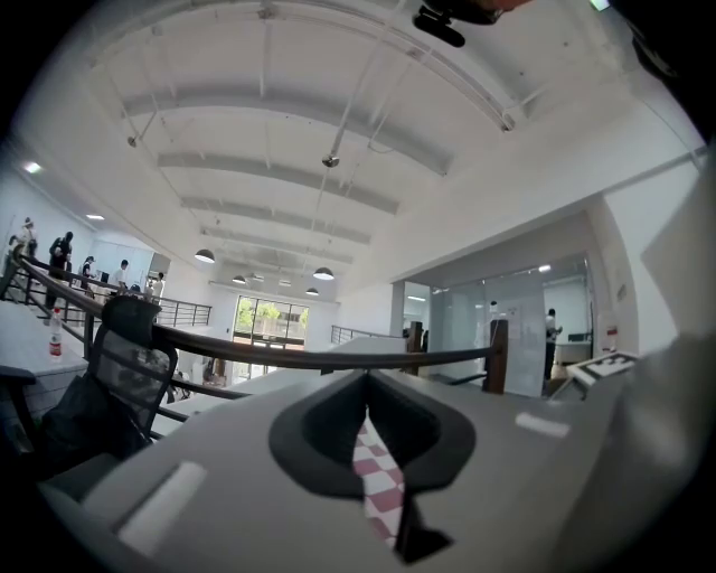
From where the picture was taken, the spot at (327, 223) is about 4.16 meters away.
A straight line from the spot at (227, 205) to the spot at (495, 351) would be 5.76 meters long.
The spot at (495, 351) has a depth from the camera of 1.27 meters.
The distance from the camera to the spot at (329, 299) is 5.97 meters.
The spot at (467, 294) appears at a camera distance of 3.80 meters.
